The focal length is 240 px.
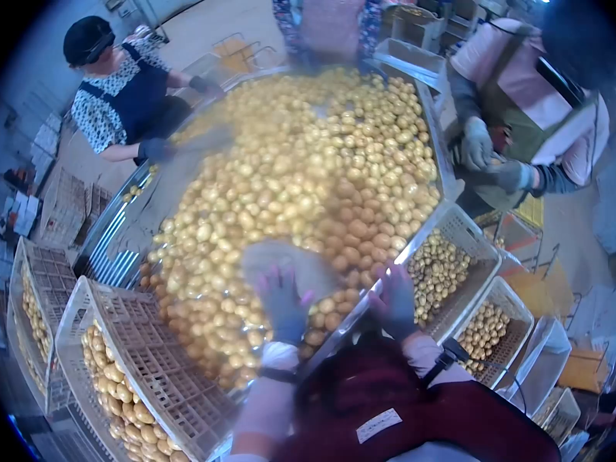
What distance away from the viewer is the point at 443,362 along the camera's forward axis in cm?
34.6

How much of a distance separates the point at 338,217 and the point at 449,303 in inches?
26.37

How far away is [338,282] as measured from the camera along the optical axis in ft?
1.879

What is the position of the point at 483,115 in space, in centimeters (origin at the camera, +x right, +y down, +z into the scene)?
(45.3, -30.9, 43.9)

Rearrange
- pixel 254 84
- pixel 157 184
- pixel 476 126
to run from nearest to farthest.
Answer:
pixel 476 126 < pixel 157 184 < pixel 254 84

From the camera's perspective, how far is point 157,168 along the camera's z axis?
2.539 ft

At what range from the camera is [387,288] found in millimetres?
465

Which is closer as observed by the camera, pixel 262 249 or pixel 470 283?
pixel 262 249

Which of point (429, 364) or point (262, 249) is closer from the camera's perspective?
point (429, 364)

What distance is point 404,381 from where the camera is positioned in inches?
16.92

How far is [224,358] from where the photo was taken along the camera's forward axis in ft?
1.752

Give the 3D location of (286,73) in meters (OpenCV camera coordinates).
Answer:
(-0.105, -0.683, 0.860)

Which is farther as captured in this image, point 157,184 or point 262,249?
point 157,184

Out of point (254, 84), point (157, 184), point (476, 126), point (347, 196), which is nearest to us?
point (476, 126)

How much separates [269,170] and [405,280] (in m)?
0.479

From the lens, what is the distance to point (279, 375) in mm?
402

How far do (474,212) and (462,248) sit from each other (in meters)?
0.184

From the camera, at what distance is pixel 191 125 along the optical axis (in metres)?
0.784

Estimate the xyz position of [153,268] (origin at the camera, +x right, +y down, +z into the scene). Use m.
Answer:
(-0.528, 0.121, 0.674)

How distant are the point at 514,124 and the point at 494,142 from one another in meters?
0.080

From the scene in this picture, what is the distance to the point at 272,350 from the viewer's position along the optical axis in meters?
0.424

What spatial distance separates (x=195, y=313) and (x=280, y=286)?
277 millimetres

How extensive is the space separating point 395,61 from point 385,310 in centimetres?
119.7
